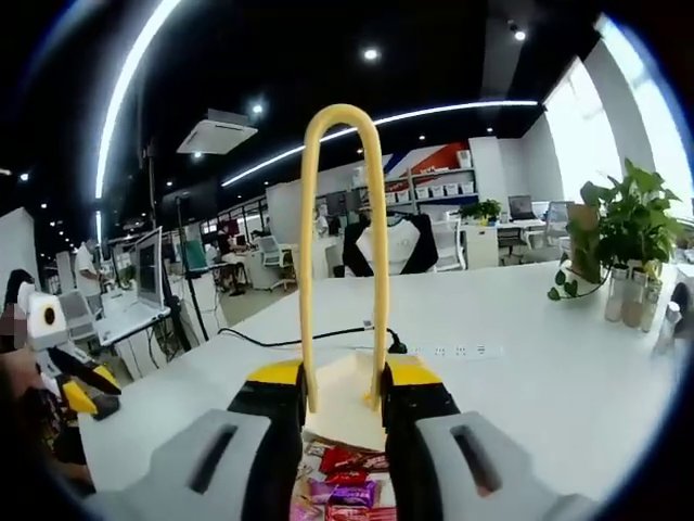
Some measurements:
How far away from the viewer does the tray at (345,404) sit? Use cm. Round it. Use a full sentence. Relative to the camera, the tray at (345,404) sits at a depth of 29 cm.
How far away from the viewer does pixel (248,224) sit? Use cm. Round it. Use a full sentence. Relative to the camera, pixel (248,224) sits at a depth of 531 cm.
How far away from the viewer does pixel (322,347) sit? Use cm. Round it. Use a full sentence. Relative to the camera, pixel (322,347) sits at a depth of 49 cm.
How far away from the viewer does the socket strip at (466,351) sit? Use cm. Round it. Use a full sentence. Relative to the camera, the socket strip at (466,351) sits at a depth of 36 cm.
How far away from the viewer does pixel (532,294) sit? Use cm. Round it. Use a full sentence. Relative to the camera, pixel (532,294) sits at a depth of 48 cm.
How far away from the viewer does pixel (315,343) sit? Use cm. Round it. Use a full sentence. Relative to the camera, pixel (315,343) sits at a depth of 51 cm.
